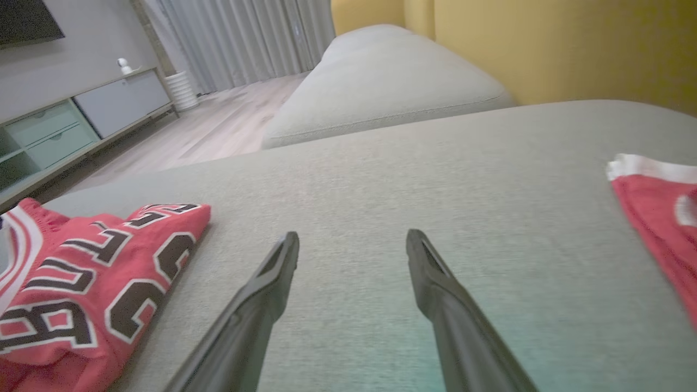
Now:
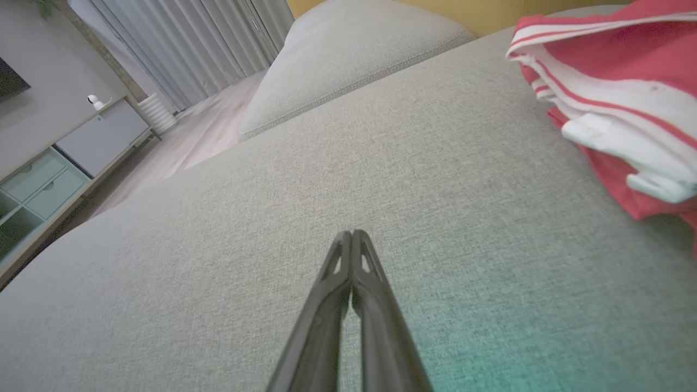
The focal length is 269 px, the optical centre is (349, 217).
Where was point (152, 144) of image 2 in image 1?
[168, 118]
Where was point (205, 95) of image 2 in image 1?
[232, 84]
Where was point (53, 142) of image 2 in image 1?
[72, 95]
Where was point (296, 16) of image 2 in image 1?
[338, 33]
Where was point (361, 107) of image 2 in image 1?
[402, 149]
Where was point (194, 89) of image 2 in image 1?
[223, 76]
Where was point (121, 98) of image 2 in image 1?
[150, 69]
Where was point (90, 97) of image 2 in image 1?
[120, 60]
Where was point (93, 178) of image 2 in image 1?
[102, 139]
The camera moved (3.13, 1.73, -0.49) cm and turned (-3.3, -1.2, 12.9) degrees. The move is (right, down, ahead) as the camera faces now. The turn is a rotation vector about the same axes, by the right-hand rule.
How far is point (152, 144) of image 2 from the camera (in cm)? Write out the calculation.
In image 1: (168, 118)
Lens distortion: small
Corrected for the turn = (168, 118) rotated by (3.3, 1.2, -12.9) degrees = (154, 145)
Parallax in x = 154 - 152 = 2 px, too small to triangulate
Depth ≈ 274.9 cm
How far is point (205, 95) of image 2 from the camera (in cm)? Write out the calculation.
In image 1: (232, 84)
Lens distortion: small
Corrected for the turn = (232, 84) rotated by (3.3, 1.2, -12.9) degrees = (207, 96)
Parallax in x = 207 - 205 = 2 px, too small to triangulate
Depth ≈ 343.5 cm
